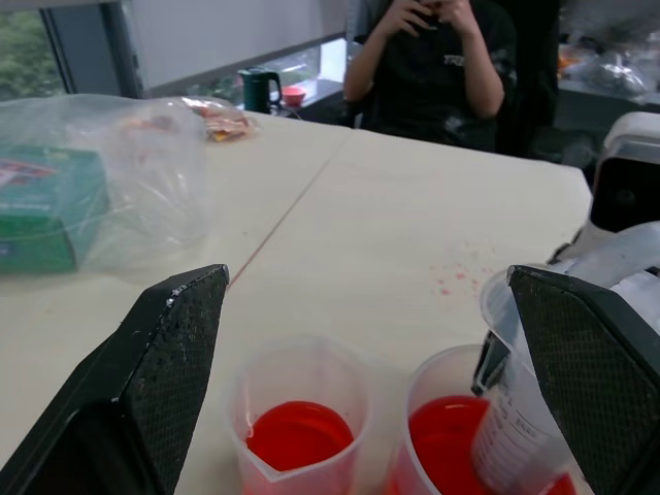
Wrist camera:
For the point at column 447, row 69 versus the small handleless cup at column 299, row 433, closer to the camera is the small handleless cup at column 299, row 433.
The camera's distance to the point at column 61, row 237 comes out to 14 inches.
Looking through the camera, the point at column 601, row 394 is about 3 inches away.
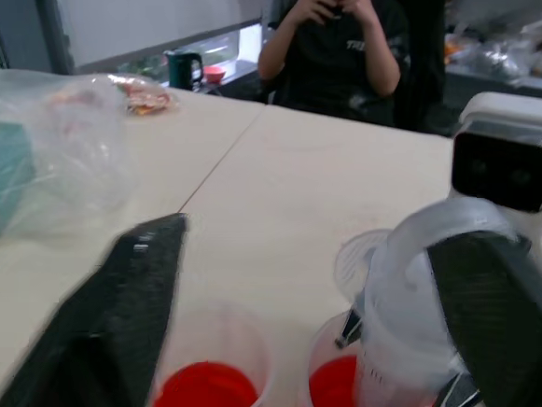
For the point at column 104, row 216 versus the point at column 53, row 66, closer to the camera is the point at column 104, row 216.
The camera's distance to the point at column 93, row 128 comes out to 17 inches.
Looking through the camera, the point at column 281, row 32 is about 42 inches away.
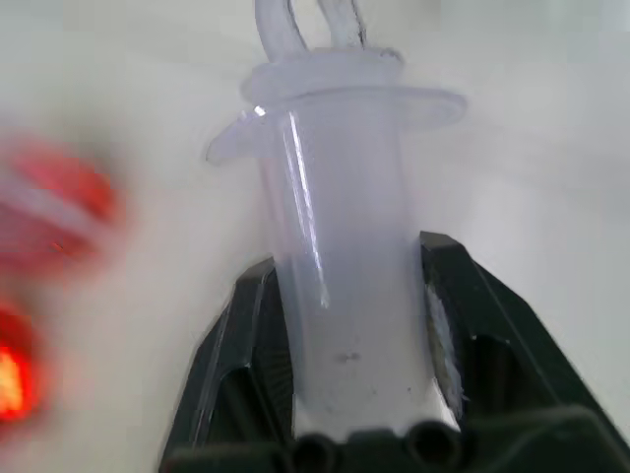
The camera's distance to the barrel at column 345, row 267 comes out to 3 inches.
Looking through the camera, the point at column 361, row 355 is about 3 inches away.
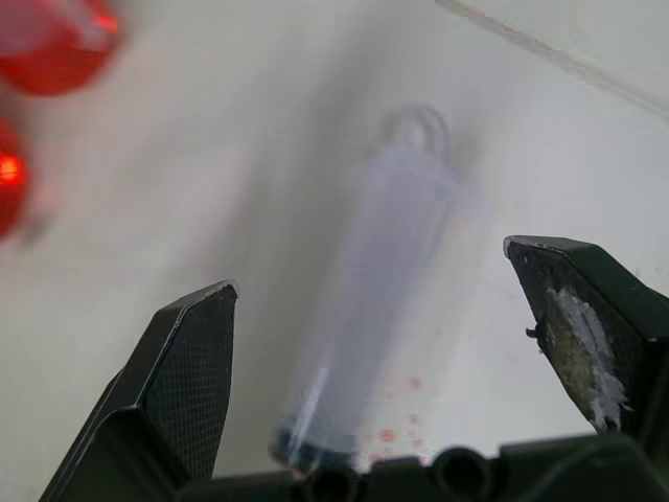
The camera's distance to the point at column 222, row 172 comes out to 7 inches.
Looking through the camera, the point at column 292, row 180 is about 7 inches away.
